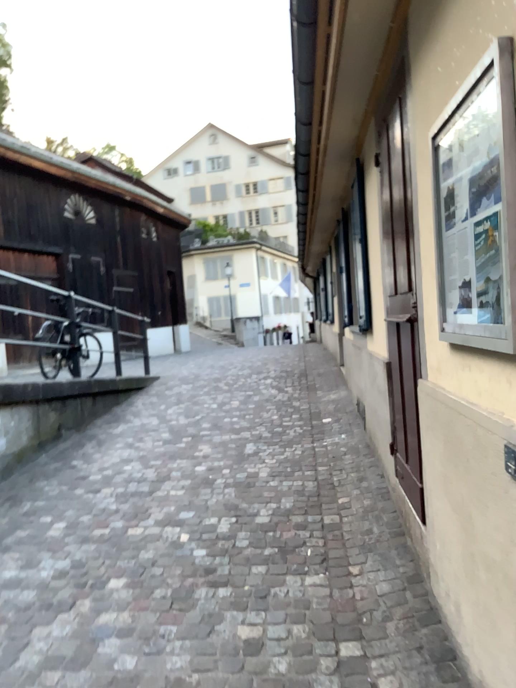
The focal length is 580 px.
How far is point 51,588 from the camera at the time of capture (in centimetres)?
286

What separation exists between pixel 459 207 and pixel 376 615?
172 centimetres

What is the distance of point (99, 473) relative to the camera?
4586 mm

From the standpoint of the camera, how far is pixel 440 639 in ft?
7.19

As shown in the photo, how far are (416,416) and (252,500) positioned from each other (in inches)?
55.9

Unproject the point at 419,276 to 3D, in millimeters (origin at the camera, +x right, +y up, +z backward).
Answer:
(679, 249, -2418)

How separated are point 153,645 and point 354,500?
1703mm

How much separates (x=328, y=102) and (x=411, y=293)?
4.13 feet

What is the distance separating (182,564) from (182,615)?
460 mm

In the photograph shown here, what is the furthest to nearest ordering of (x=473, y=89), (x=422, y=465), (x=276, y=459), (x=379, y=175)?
1. (x=276, y=459)
2. (x=379, y=175)
3. (x=422, y=465)
4. (x=473, y=89)

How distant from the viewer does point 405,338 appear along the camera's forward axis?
10.7 feet

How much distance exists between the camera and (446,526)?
2.17 meters

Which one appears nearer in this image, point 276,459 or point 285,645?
point 285,645

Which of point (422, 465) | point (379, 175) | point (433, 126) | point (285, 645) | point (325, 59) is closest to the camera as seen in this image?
point (433, 126)

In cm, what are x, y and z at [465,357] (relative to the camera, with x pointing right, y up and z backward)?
(67, -7, -186)

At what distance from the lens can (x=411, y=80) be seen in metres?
2.37

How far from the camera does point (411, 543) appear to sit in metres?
2.96

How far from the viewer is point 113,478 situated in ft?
14.5

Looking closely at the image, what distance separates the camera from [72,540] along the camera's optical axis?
3.40 meters

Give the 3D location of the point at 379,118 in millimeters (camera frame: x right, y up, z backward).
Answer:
(654, 1169, -3098)

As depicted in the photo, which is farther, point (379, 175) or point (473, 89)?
point (379, 175)

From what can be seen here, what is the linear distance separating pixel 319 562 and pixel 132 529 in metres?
1.20
